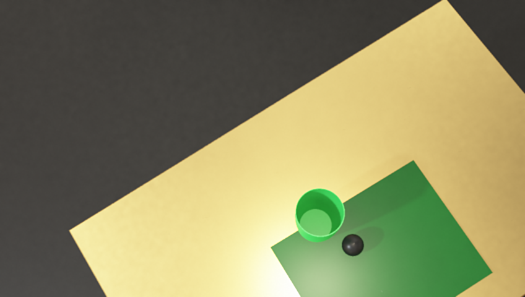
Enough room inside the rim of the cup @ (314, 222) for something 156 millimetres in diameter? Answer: nope
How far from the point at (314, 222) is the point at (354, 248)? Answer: 94 millimetres
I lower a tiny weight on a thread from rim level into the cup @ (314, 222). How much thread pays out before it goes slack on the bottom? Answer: 120 millimetres
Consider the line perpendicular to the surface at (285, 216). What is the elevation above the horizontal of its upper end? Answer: 90°
